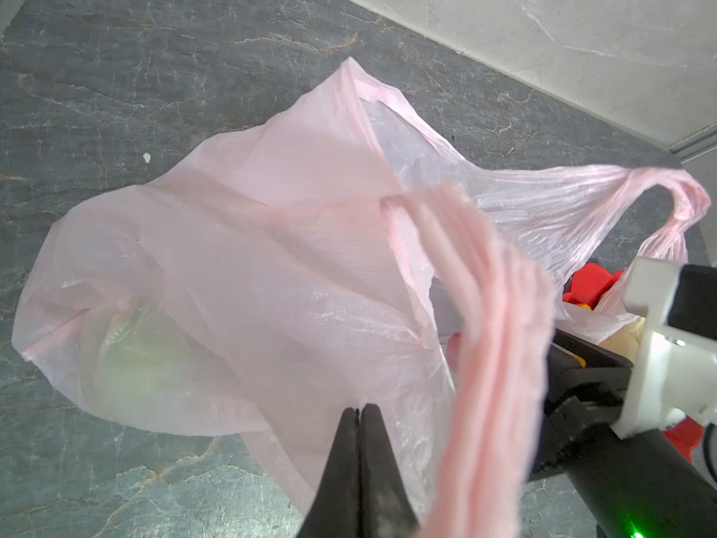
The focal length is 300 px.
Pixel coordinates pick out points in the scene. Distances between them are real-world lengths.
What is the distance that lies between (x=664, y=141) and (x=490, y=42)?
496 mm

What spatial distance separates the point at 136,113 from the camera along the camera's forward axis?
1.004 ft

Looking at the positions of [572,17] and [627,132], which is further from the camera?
[627,132]

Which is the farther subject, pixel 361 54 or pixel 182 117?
pixel 361 54

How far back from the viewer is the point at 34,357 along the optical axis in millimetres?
231

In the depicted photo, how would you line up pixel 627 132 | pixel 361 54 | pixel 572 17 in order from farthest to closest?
1. pixel 627 132
2. pixel 572 17
3. pixel 361 54

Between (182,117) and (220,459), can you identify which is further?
(182,117)

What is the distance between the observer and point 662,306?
14.8 centimetres

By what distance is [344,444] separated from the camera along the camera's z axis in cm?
7.8

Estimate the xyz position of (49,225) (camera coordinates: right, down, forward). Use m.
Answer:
(-0.267, -0.035, 0.261)

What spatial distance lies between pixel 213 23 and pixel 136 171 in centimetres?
20.8

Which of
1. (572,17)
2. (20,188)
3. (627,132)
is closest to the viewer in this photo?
(20,188)

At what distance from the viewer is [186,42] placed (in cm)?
34.2

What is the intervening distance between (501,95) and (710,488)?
529 millimetres

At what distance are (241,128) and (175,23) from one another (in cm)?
14.5

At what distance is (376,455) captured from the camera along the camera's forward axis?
7.4cm

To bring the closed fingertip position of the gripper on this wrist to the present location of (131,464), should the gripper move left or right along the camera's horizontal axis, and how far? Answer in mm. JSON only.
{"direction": "left", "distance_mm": 177}

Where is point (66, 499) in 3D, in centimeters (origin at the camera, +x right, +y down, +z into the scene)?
(-21.2, 15.6, 22.7)

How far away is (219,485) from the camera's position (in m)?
0.257

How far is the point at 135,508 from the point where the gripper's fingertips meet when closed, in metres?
0.253

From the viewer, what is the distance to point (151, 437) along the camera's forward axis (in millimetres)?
250

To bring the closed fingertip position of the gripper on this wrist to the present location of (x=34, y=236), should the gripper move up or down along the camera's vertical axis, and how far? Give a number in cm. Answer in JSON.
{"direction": "up", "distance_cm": 7.3}

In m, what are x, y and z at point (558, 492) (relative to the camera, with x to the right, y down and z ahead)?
(0.230, 0.240, 0.354)

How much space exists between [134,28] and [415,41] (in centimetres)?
38.0

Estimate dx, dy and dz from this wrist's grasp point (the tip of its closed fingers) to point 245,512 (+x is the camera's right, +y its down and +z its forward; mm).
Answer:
(-93, 141, 162)

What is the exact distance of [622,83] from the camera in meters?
0.553

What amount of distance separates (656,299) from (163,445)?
0.345 meters
